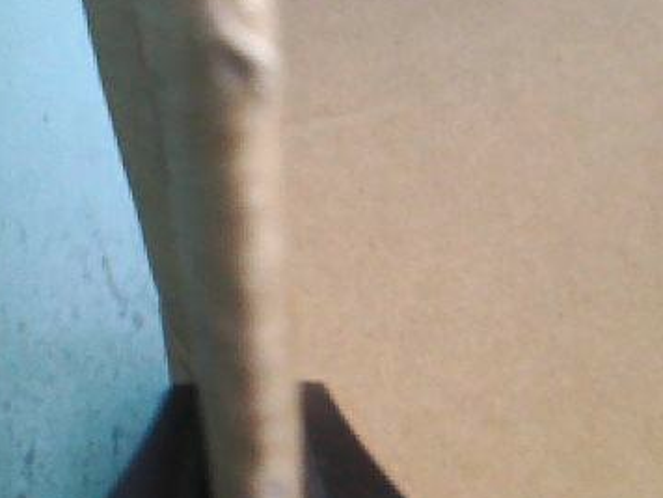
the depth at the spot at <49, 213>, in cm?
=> Roughly 37.0 centimeters.
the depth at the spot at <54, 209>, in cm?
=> Roughly 37.1 centimeters.
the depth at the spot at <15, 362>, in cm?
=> Roughly 34.6 centimeters.
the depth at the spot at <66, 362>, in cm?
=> Roughly 35.0 centimeters.
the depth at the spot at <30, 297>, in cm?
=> Roughly 35.6 centimeters.
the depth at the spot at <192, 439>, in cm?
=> Roughly 9.9 centimeters.
